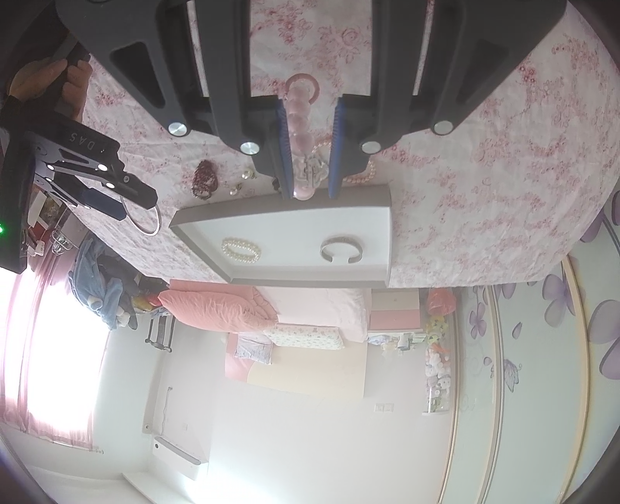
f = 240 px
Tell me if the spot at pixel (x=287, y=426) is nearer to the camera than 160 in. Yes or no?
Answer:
Yes
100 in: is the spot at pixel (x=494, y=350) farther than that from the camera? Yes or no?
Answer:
No
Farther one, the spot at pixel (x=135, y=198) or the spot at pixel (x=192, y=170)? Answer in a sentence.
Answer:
Between the spot at pixel (x=192, y=170) and the spot at pixel (x=135, y=198), the one that lies farther from the camera is the spot at pixel (x=192, y=170).
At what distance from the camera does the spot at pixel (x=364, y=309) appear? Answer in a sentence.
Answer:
Looking through the camera, the spot at pixel (x=364, y=309) is about 64.1 in away.
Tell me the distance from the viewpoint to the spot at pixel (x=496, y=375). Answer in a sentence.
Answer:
Measured from the camera, the spot at pixel (x=496, y=375) is 37.5 in away.
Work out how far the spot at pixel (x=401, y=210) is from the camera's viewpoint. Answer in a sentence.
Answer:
Seen from the camera, the spot at pixel (x=401, y=210) lies at a depth of 11.3 in.
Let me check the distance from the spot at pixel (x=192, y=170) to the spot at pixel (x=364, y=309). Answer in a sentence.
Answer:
The 3D distance between the spot at pixel (x=192, y=170) and the spot at pixel (x=364, y=309) comes to 60.9 in.
